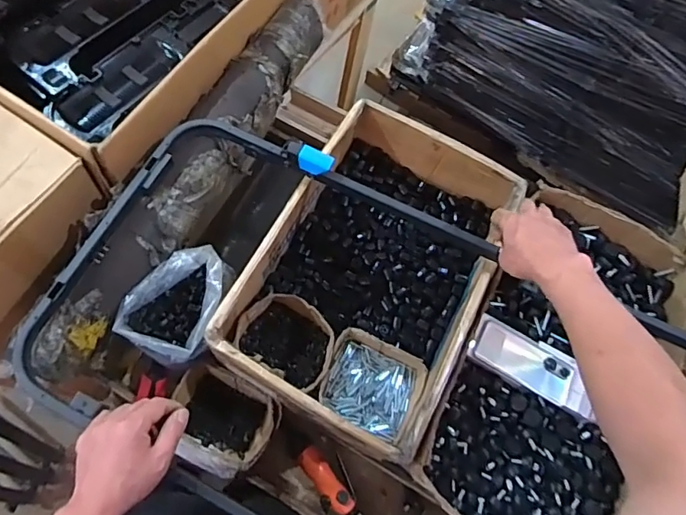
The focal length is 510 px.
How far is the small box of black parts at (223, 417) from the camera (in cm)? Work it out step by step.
Endpoints: (173, 391), (267, 445)
Real size ≈ 17.9 cm
Size in the image = √((267 − 173)² + (445 − 391)²) = 108 px
Distance = focal length × real size / size in the image = 510 × 17.9 / 108 = 84.5 cm
